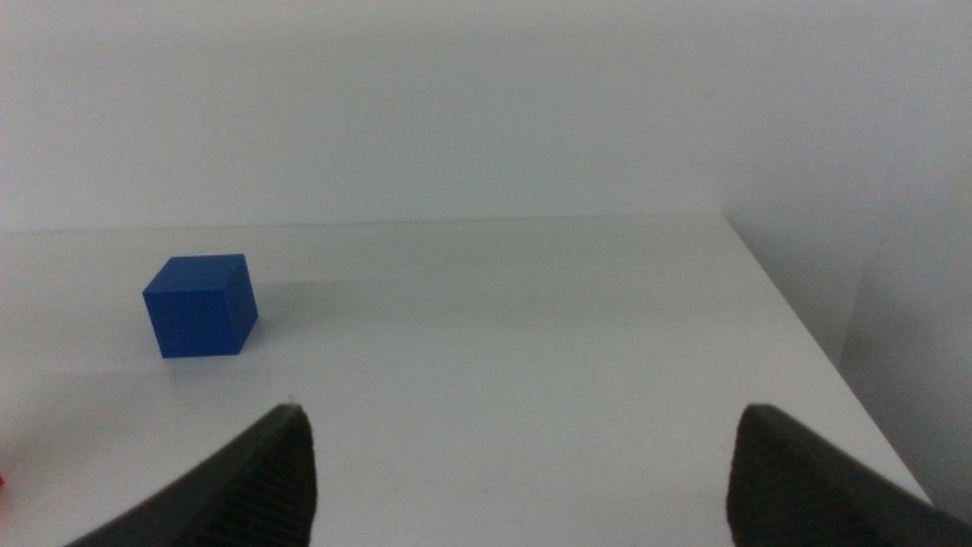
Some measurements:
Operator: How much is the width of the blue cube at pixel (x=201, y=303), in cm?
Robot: I'd put it at 6.8 centimetres.
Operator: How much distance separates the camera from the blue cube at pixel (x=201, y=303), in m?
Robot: 0.436 metres from the camera.
